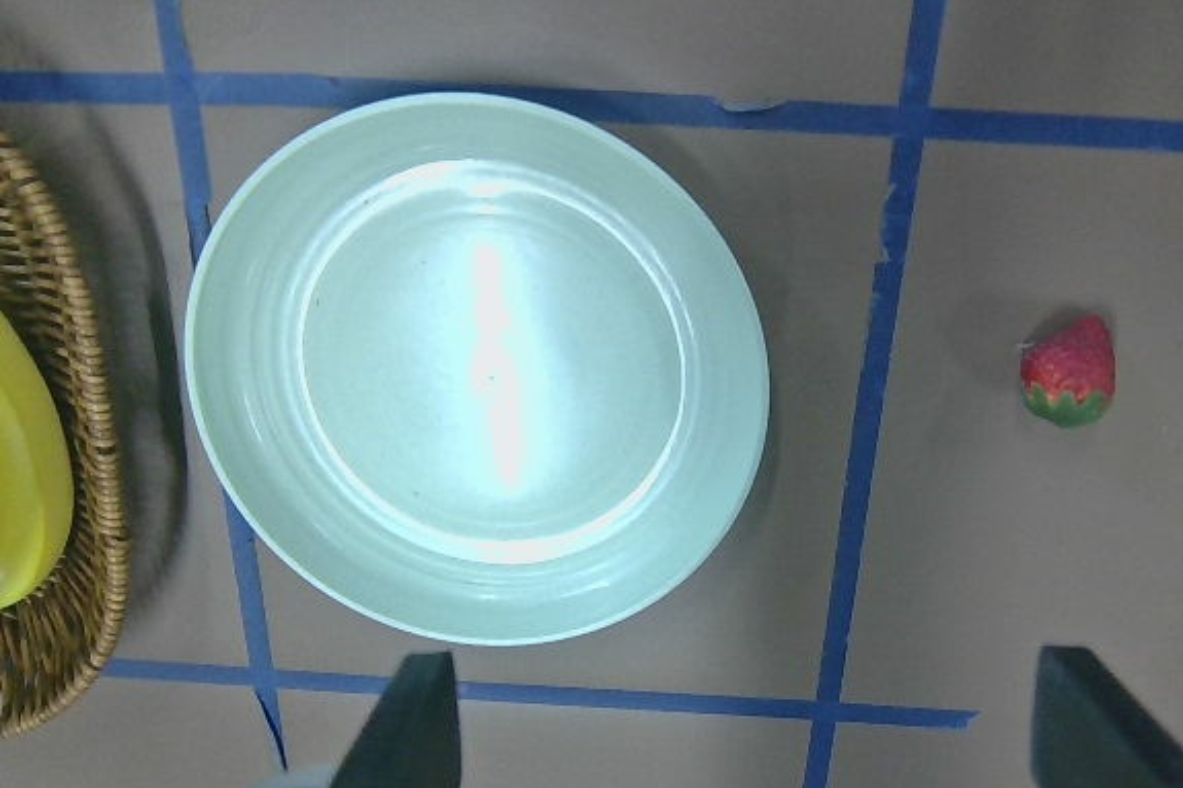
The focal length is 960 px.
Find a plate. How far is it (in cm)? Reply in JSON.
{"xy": [478, 361], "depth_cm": 34.0}
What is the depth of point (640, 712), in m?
0.407
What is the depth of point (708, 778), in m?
0.420
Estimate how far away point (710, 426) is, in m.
0.338
